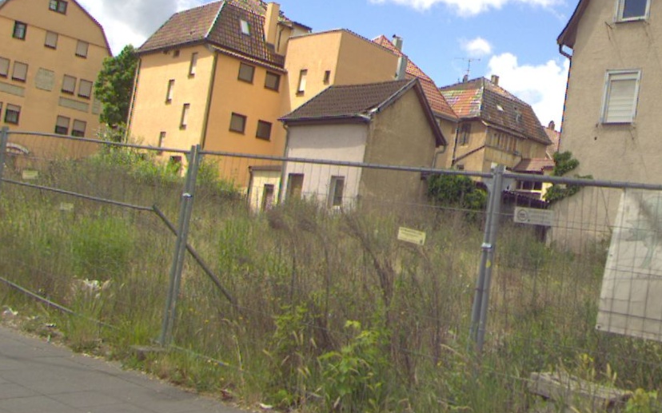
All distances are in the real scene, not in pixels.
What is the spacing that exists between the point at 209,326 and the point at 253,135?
44318 millimetres

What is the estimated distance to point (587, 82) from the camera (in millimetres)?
23128

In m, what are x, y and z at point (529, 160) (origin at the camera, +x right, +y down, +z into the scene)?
(17.05, -3.81, 65.95)

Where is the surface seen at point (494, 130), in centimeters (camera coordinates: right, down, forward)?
(1363, -607, 6438)

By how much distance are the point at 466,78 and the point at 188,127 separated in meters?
32.0

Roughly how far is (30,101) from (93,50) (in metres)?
6.39

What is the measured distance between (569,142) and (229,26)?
33.0 meters

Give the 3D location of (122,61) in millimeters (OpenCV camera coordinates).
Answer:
(-14714, -10124, 61355)

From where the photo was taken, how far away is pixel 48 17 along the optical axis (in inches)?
2596

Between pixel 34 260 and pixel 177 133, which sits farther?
pixel 177 133

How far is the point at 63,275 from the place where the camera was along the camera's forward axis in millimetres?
9536

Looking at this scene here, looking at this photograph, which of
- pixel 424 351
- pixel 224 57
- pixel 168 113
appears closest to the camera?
pixel 424 351

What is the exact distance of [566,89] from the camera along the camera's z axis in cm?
2366

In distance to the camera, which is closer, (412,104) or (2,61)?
(412,104)

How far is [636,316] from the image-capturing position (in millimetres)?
4428

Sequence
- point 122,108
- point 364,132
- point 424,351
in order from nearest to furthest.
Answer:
point 424,351 < point 364,132 < point 122,108

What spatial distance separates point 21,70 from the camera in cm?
6527

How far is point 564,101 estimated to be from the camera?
77.4ft

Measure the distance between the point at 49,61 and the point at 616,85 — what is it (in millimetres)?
53445

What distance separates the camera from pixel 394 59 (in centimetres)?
5052

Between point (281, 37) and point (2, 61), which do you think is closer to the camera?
point (281, 37)

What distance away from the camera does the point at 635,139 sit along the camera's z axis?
21.5 metres

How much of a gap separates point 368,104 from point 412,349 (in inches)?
779
